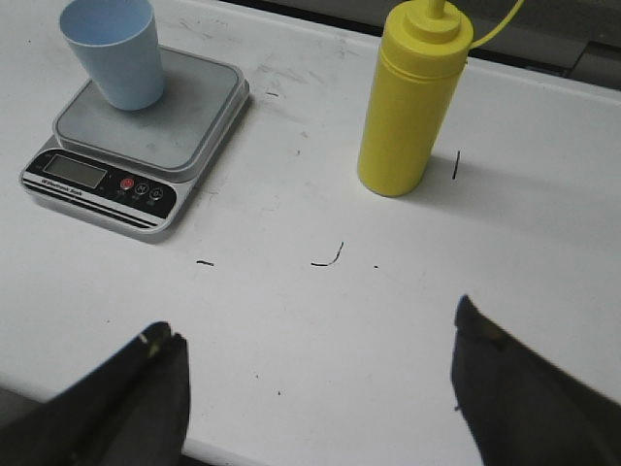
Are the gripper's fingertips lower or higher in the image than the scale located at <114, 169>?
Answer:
lower
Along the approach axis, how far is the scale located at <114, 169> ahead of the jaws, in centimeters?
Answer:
about 32.3 cm
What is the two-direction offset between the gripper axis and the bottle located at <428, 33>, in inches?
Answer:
3.0 in right and 3.0 in up
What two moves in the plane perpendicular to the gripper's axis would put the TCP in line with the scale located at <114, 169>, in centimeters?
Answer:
17.9 cm left and 3.7 cm down
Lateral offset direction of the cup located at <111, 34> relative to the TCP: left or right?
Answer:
left
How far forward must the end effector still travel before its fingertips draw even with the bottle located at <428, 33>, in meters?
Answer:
about 0.244 m
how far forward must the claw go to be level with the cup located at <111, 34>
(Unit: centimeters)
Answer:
about 36.3 cm
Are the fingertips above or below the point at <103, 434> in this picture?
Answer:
above
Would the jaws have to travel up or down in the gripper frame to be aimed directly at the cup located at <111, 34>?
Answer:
up
